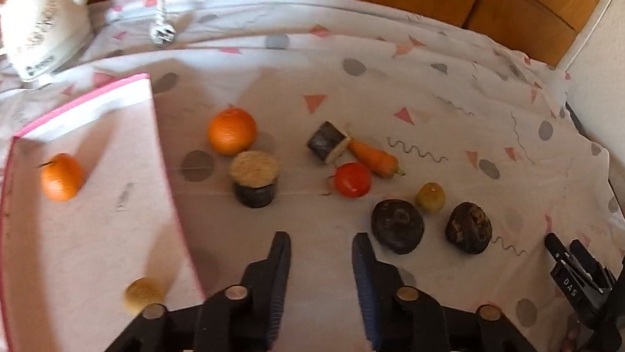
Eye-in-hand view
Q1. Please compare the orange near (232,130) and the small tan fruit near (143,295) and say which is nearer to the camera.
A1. the small tan fruit

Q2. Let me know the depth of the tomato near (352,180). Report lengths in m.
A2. 0.21 metres

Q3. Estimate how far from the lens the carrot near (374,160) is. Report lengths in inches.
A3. 9 inches

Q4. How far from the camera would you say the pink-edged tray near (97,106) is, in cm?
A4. 20 centimetres

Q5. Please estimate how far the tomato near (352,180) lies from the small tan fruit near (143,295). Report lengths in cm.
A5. 17 centimetres

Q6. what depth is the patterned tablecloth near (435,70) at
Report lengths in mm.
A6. 347 millimetres

